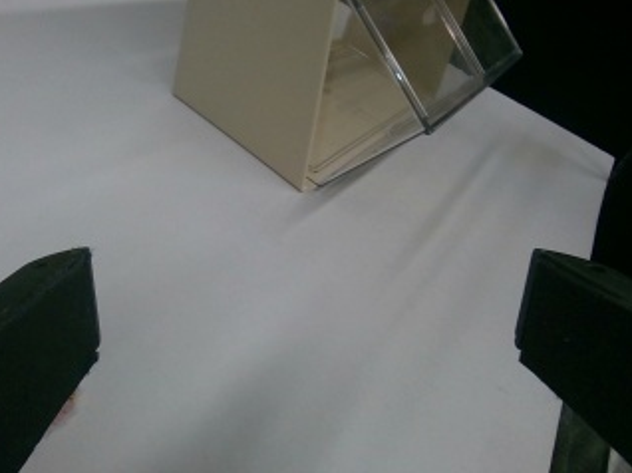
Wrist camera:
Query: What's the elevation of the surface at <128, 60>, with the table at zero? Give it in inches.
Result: 0.0 in
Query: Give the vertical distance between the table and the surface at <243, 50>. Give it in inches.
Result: 2.4 in
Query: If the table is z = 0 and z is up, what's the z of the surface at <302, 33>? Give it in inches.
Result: 3.5 in
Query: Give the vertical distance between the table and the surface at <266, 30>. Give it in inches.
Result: 3.2 in
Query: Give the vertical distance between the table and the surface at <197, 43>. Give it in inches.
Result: 1.8 in
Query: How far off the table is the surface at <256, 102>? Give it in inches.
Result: 1.5 in
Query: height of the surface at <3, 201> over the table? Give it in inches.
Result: 0.0 in
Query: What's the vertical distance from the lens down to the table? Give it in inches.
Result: 7.1 in
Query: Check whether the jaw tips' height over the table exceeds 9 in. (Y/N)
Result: N
